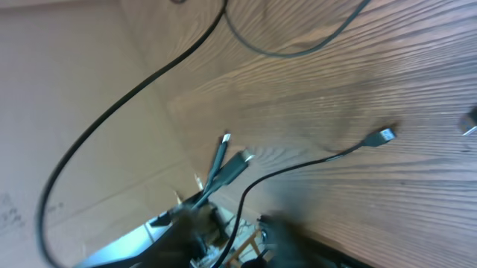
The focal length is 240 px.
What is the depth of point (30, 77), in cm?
69.6
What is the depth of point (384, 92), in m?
0.251
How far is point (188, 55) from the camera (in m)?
0.572
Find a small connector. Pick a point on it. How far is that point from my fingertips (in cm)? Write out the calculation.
Where the fingertips would meet: pixel (235, 221), depth ≈ 9.5 cm
Small connector: pixel (380, 138), depth ≈ 27.4 cm
Ahead = object depth − fingertip depth = 27.4 − 9.5 = 17.9 cm
Right of the fingertips ≈ 16.5 cm
Down from the fingertips ≈ -2.9 cm
Distance = √(ahead² + right² + down²) = √(17.9² + 16.5² + (-2.9)²) = 24.5 cm
